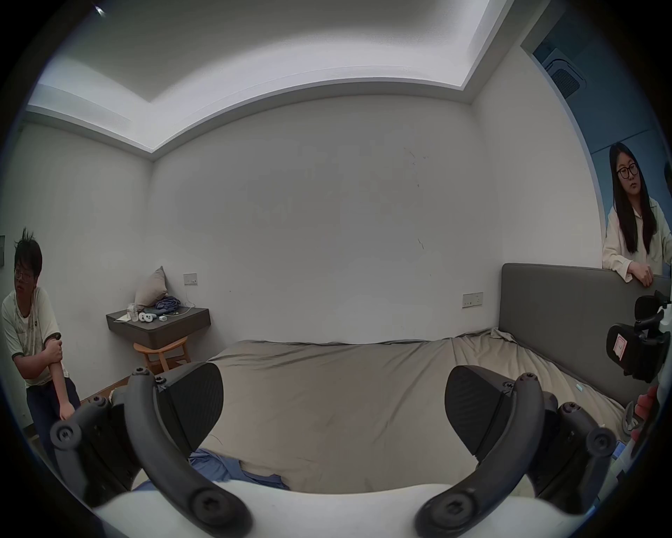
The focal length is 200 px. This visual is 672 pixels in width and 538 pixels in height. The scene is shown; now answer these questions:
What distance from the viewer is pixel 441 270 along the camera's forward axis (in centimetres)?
119.1

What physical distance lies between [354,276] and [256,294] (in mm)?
699

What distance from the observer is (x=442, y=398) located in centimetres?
62.4

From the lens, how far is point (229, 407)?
0.624m

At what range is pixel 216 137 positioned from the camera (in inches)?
51.21

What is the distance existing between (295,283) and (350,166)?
0.869 m

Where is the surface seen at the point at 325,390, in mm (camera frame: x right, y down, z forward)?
(-49, 542, 794)

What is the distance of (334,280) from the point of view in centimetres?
127.3

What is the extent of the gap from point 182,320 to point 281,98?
1.809 m

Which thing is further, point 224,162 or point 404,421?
point 224,162

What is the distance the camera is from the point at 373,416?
0.599 meters

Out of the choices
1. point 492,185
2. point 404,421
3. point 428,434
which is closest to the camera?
point 428,434

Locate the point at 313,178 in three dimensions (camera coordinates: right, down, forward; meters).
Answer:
(-0.150, -0.611, 1.244)

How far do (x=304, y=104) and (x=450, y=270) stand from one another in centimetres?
164.7

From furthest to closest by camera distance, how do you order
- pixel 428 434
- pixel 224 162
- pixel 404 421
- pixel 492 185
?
pixel 224 162
pixel 492 185
pixel 404 421
pixel 428 434

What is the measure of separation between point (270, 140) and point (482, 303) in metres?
1.970

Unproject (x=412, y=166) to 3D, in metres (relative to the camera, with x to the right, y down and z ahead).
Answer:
(0.510, -0.697, 1.162)

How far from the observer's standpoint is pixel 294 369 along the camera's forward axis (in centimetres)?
97.9

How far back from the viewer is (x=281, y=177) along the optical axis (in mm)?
1267

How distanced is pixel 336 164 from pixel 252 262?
2.943ft

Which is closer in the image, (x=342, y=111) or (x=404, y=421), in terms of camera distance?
(x=404, y=421)

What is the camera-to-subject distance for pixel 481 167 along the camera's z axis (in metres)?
1.091

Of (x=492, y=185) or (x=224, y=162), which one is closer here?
(x=492, y=185)
